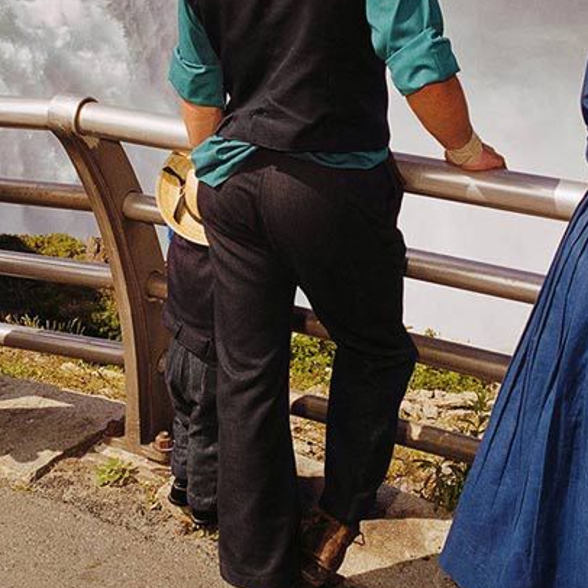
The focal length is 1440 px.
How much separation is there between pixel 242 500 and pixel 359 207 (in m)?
0.60

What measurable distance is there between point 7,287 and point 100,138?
1565 cm

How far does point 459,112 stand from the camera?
2434mm

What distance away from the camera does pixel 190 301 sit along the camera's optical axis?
2.84m

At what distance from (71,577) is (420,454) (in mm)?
1010

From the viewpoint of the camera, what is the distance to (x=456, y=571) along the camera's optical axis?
243 centimetres

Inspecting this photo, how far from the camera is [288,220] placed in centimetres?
246

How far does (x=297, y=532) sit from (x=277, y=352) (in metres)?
0.36

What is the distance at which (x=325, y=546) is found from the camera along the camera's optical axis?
9.31ft

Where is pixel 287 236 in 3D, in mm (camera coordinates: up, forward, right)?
(98, 2470, -11)

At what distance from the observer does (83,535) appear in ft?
9.97

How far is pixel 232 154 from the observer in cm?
250

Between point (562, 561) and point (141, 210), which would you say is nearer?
point (562, 561)

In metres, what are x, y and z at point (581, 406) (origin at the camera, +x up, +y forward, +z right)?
(-0.17, 2.22, 0.43)

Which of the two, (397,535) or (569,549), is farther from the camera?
(397,535)

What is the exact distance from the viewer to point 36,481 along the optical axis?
3.28 metres

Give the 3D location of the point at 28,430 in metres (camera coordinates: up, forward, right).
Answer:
(-0.33, 3.53, -0.65)

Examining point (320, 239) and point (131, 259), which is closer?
point (320, 239)

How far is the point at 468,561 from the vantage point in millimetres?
2406

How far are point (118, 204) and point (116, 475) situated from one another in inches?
24.5

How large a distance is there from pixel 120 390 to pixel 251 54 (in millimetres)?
2663
